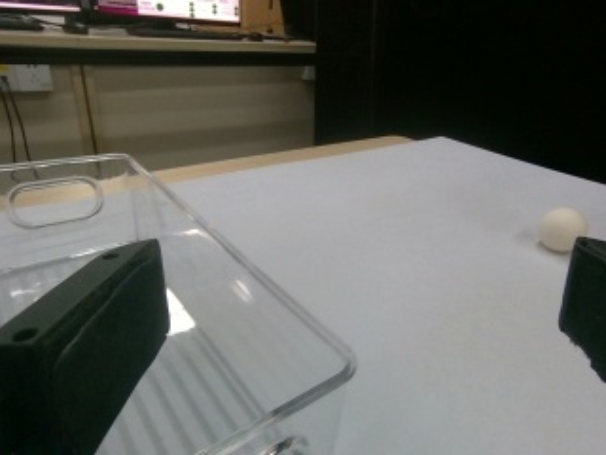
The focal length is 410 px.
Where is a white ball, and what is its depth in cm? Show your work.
Pixel: (563, 226)
Edge pixels: (544, 245), (578, 212)
Size in pixels = √((578 - 544)² + (245 - 212)²) = 47 px
True size ≈ 4.0 cm
Distance = focal length × true size / size in pixels = 410 × 4.0 / 47 = 34.9 cm
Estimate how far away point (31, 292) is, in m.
0.264
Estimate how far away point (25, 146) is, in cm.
127.9
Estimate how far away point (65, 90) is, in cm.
129.2
